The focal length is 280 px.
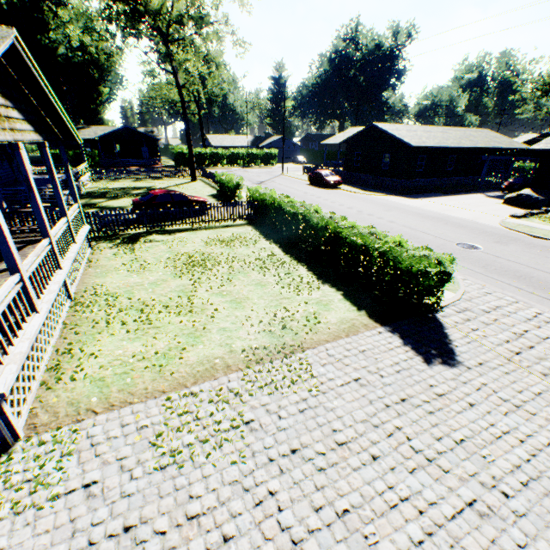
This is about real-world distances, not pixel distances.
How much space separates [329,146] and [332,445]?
82.4m

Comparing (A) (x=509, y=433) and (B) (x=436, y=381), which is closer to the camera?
(A) (x=509, y=433)

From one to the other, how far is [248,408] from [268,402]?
404mm

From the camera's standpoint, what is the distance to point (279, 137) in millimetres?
64250

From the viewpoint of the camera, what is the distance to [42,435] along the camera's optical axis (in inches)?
187

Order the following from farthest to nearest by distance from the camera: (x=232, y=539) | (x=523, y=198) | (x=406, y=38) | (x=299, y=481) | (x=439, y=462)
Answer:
1. (x=406, y=38)
2. (x=523, y=198)
3. (x=439, y=462)
4. (x=299, y=481)
5. (x=232, y=539)

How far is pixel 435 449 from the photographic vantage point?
466 cm

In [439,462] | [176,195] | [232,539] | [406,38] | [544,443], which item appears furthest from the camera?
[406,38]

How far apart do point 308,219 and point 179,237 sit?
685 centimetres

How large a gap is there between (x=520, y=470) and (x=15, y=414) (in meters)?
8.44

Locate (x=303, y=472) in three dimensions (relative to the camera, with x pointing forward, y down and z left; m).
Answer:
(4.30, 3.09, -0.45)

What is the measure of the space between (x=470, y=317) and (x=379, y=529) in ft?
21.9

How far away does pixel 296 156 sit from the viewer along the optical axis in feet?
205

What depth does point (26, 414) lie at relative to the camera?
5047mm

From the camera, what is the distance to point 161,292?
925 centimetres

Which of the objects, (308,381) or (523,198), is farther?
(523,198)

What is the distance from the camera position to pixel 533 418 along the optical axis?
5234 millimetres

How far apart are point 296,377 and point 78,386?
457 centimetres

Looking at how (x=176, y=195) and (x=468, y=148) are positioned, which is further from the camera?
(x=468, y=148)

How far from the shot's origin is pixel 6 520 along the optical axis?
3697 mm

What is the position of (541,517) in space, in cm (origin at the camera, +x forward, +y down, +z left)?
(383, 338, -372)

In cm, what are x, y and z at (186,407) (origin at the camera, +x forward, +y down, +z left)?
(530, 256, 170)

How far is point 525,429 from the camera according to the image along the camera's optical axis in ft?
16.5
